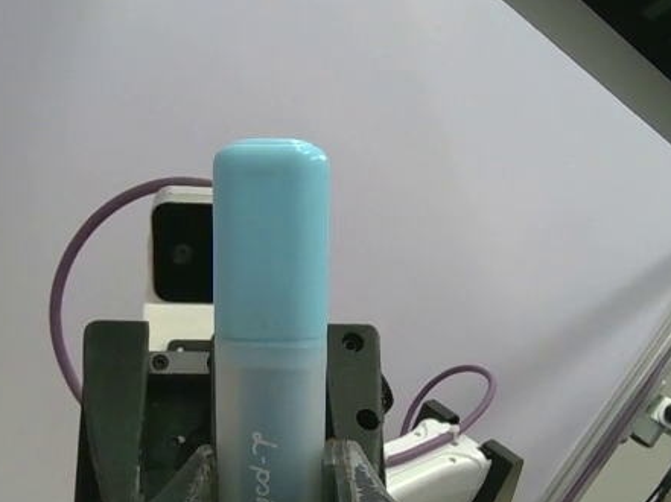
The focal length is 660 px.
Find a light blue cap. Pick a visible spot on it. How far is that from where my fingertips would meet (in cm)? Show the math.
Where the fingertips would meet: pixel (282, 451), depth ~ 14.8 cm
Light blue cap: pixel (268, 171), depth ~ 12.6 cm
Ahead = object depth - fingertip depth = 12.6 - 14.8 = -2.2 cm
Right of the fingertips ~ -0.2 cm
Down from the fingertips ~ -5.8 cm
Distance = sqrt(ahead**2 + right**2 + down**2) = sqrt((-2.2)**2 + (-0.2)**2 + (-5.8)**2) = 6.2 cm
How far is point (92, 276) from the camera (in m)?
0.795
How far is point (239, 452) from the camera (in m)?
0.136
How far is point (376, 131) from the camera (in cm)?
81.8
